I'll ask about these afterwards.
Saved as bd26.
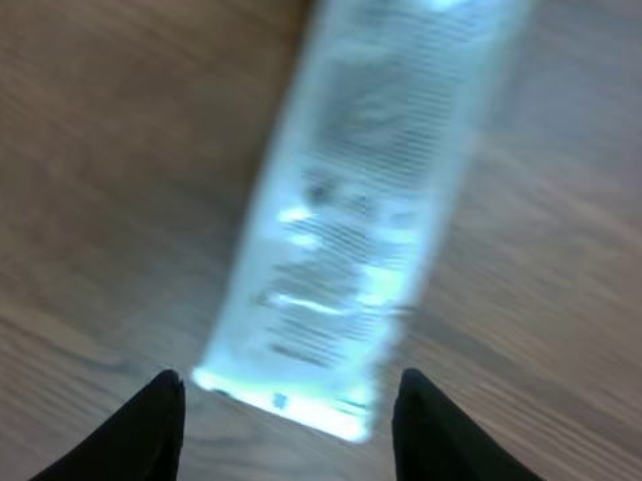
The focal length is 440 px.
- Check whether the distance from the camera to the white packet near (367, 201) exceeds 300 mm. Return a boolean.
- False
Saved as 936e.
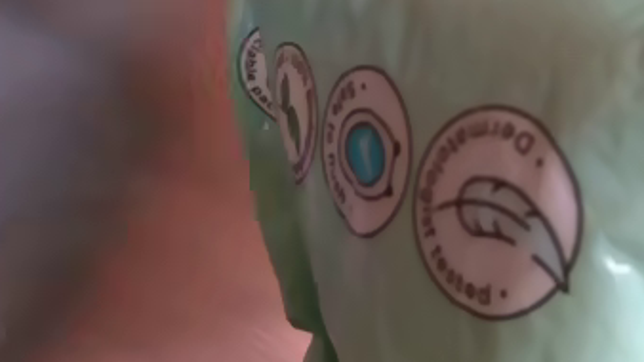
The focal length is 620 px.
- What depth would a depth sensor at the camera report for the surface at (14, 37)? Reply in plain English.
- Roughly 439 mm from the viewpoint.
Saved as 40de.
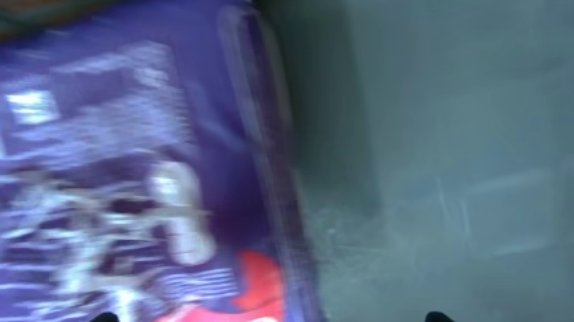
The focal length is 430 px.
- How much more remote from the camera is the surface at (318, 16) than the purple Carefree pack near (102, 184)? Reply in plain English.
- About 46 mm.
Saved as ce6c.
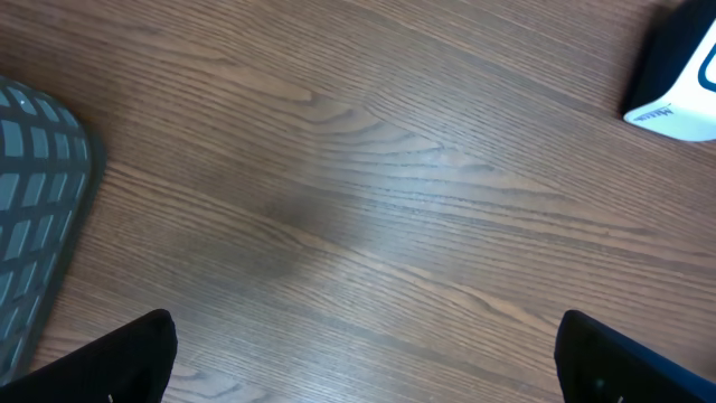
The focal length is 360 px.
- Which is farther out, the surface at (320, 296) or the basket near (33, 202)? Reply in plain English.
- The more distant is the surface at (320, 296).
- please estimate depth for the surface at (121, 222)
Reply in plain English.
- Depth: 330 mm.
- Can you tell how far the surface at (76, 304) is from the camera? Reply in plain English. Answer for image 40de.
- The depth is 124 mm.
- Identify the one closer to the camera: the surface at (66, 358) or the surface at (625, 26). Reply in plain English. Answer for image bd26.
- The surface at (625, 26) sits closer.
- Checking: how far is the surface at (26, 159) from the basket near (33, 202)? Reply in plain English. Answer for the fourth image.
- The distance is about 33 mm.
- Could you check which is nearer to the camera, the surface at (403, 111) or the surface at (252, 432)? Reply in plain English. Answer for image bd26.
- The surface at (403, 111) is closer to the camera.
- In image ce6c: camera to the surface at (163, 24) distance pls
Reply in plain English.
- The camera is 319 mm from the surface at (163, 24).
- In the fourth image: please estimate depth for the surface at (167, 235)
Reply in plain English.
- Maybe 333 mm.
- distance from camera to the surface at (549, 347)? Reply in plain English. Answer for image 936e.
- Its depth is about 63 mm.
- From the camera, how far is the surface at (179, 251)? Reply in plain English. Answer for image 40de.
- Roughly 121 mm.
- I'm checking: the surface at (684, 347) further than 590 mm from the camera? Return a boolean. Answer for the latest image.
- False
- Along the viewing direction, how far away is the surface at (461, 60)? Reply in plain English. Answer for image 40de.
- Looks like 167 mm.
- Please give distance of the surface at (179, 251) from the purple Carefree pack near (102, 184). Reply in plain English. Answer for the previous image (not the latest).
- Just about 29 mm.
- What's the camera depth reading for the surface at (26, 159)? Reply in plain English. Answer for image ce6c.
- 216 mm, roughly.
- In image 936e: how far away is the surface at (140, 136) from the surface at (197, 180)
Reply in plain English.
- It comes to 48 mm.
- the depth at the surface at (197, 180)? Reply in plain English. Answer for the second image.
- It's roughly 454 mm from the lens.
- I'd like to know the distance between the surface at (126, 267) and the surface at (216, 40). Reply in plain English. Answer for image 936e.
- ~169 mm
